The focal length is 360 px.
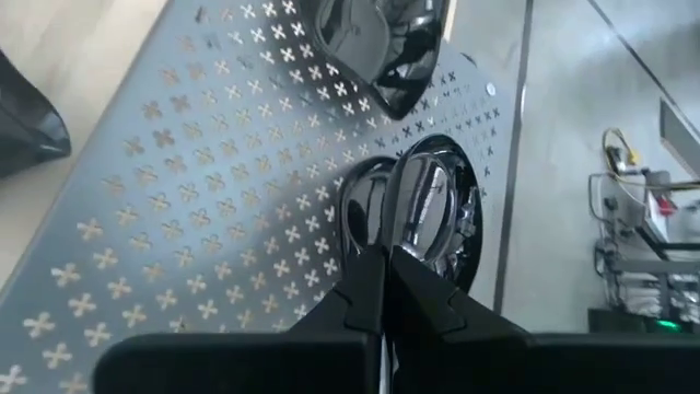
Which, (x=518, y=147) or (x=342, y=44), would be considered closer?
(x=342, y=44)

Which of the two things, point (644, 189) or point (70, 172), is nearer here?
point (70, 172)

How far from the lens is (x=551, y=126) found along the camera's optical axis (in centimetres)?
245.0

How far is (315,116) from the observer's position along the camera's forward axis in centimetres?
17.9

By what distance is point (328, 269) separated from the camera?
173 millimetres

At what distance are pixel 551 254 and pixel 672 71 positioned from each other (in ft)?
10.82

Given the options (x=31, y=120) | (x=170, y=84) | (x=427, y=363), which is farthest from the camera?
(x=31, y=120)

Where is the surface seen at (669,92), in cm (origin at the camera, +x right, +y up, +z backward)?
(343.0, 113.3, -378.7)

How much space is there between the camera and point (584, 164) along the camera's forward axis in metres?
2.65

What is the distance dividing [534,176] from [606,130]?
123.4 cm

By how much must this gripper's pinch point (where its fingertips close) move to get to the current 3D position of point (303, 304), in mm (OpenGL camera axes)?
(-32, -30, -55)

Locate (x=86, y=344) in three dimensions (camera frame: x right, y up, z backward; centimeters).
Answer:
(-9.0, -5.0, -12.1)

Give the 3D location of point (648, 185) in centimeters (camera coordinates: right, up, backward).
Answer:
(265.6, 11.5, -314.4)

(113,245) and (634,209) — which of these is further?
(634,209)

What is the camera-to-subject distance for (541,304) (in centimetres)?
214.6

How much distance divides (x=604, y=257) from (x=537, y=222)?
0.91m

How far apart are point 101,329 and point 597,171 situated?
333.6 cm

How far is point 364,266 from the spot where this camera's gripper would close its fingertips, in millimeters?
21

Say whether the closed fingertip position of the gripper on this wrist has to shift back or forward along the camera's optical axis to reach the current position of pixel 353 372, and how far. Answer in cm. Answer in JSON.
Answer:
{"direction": "back", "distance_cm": 7.3}

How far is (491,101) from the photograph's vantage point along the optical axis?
0.26 meters

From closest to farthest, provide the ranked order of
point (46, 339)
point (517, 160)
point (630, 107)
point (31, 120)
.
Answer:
point (46, 339)
point (31, 120)
point (517, 160)
point (630, 107)

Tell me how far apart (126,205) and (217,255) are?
1.51 inches

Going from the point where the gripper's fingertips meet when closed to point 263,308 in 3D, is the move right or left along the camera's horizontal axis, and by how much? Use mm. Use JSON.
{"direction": "left", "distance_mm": 48}

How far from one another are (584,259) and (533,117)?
3.519 feet

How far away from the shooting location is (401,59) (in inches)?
6.97

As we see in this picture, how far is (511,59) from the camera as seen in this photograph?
2.26m

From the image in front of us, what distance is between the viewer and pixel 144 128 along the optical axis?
0.14 metres
